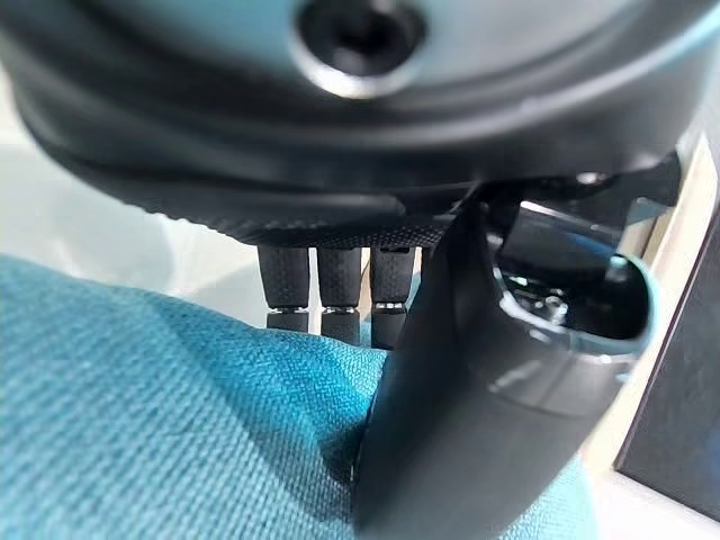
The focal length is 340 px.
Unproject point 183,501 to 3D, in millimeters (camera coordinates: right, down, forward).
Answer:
(-34, 39, 60)

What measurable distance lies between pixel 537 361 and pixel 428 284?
26mm

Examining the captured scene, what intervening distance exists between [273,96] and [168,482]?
0.217ft

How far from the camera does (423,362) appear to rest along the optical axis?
0.208 ft

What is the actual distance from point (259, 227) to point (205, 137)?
27 millimetres

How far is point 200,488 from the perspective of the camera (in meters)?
0.063

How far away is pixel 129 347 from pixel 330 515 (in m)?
0.056

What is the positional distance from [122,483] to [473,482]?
60 millimetres

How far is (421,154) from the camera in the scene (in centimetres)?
5.1

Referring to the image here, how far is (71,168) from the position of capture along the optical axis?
0.187ft

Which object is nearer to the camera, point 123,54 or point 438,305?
point 123,54

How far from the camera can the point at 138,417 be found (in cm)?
6.2

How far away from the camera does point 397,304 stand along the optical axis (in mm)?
147

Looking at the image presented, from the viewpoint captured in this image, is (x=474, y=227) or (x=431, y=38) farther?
(x=474, y=227)

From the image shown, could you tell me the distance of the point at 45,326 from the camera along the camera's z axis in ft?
0.195

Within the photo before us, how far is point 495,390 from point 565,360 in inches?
0.43

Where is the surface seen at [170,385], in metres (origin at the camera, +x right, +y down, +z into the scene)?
(-0.042, 0.021, 0.069)

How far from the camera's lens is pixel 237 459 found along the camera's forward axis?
70mm

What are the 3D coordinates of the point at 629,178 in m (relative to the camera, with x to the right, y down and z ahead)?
(0.042, -0.018, 0.057)

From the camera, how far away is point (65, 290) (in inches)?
2.68

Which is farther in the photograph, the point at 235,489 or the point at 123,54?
the point at 235,489
